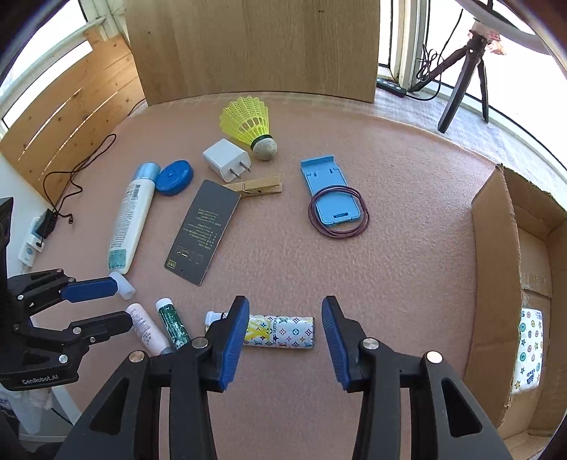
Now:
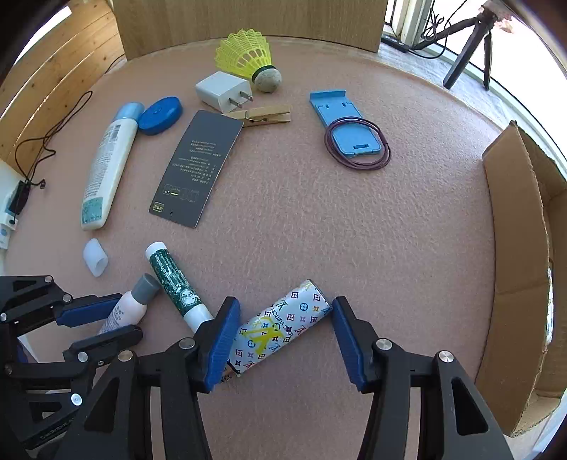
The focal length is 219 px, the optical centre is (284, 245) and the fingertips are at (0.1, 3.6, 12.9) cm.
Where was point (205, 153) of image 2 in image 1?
[209, 221]
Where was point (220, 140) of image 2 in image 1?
[220, 211]
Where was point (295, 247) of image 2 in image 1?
[275, 307]
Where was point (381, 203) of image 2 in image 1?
[354, 268]
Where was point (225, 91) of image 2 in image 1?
[227, 163]
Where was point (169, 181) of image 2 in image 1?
[181, 243]
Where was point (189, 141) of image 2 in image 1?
[196, 208]
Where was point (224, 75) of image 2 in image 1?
[227, 143]
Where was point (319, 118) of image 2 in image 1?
[307, 187]
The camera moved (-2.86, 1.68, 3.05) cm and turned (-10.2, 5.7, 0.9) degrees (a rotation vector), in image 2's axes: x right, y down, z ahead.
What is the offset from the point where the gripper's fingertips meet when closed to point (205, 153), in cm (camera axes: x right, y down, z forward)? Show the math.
Same point in image 1: (209, 221)
Lens distortion: too large to triangulate
Depth ≈ 14.8 cm
Right of the camera ≈ -6.0 cm
Down from the camera ≈ -7.0 cm
From the fingertips = (right, down, depth) − fingertips = (-6.0, -7.0, 14.8) − (0.1, 3.6, 12.9) = (-6.1, -10.6, 1.9) cm
Between the fingers? no
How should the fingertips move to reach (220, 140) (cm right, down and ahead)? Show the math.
Same point in image 1: (220, 211)
Lens distortion: too large to triangulate
Depth ≈ 14.8 cm
Right of the camera ≈ -4.9 cm
Down from the camera ≈ -8.0 cm
From the fingertips = (right, down, depth) − fingertips = (-4.9, -8.0, 14.8) − (0.1, 3.6, 12.9) = (-5.0, -11.6, 1.9) cm
Between the fingers? no
